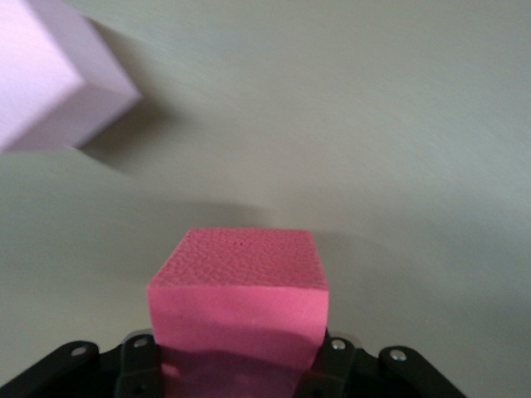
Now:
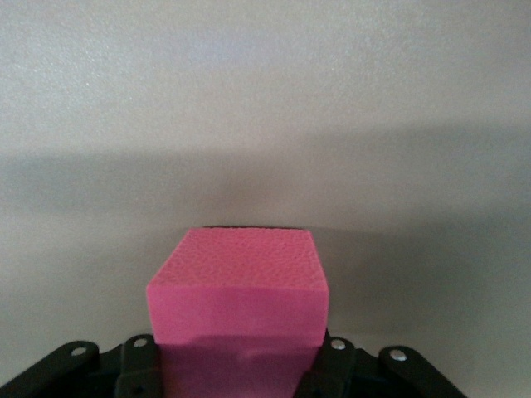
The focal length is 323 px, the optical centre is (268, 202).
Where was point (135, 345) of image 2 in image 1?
on the gripper
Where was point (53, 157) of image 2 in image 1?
hidden
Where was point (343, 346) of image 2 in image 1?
on the gripper
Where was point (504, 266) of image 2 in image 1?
out of view
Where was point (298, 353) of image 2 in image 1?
moved
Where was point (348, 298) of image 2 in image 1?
out of view
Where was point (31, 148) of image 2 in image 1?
hidden
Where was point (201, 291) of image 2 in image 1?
moved
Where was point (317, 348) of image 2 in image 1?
on the gripper
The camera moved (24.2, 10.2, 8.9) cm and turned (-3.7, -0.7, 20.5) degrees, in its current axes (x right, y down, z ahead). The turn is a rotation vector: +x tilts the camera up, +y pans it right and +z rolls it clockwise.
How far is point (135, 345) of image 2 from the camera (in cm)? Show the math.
Match in image 1: it moves with the camera, so can't triangulate
Estimated depth ≈ 11.2 cm
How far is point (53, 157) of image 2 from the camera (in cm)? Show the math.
Match in image 1: hidden, so can't triangulate
Estimated depth ≈ 15.5 cm
